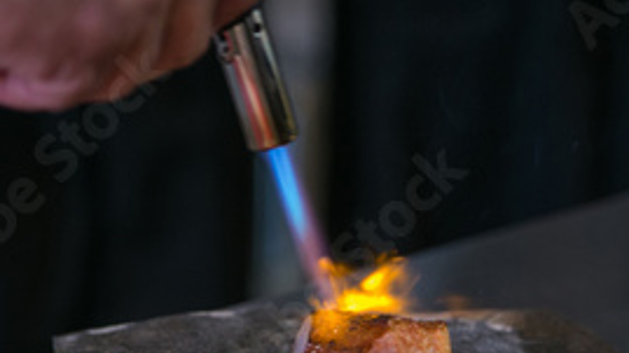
- Work out how much farther pixel <33, 162> lies from the camera than pixel <531, 340> does.
A) 20 centimeters B) 68 centimeters C) 37 centimeters D) 127 centimeters
- C
- Give me the direct distance from pixel <174, 52> to the torch nozzle seen at <256, 82>.
A) 4 centimeters B) 2 centimeters
- A
- What distance is the torch nozzle from the camera at?
A) 88 centimeters B) 154 centimeters
- A
- Distance between pixel <33, 162> and pixel <401, 344> please
A) 27 centimeters B) 54 centimeters
- B
